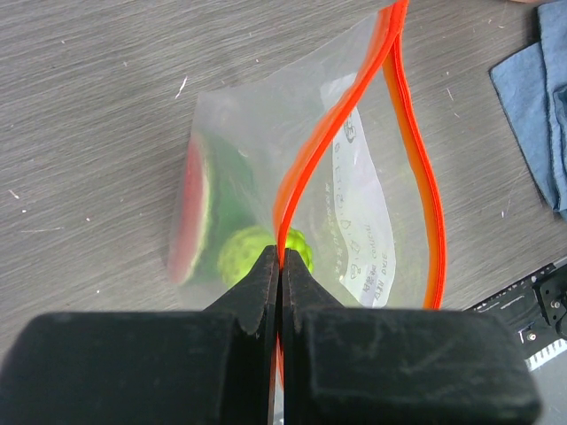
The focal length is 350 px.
camera to point (50,83) distance pls
~32 centimetres
camera to point (446,191) distance pls
~43 centimetres
camera to point (496,136) distance pls
~44 centimetres
camera to point (86,142) distance pls
~33 centimetres
